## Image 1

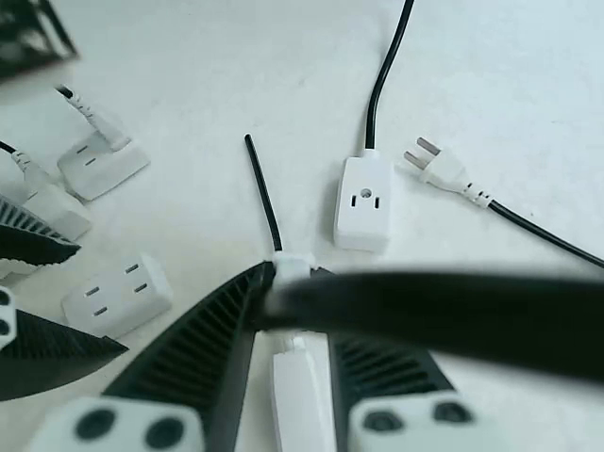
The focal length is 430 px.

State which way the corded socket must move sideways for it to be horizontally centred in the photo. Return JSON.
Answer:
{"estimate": "right"}
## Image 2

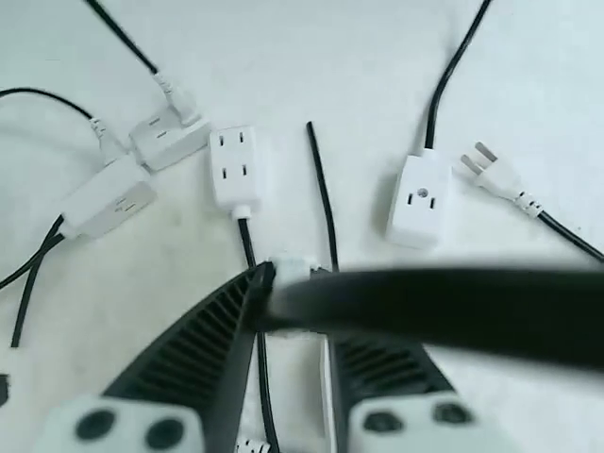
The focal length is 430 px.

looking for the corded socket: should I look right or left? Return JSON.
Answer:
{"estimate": "left"}
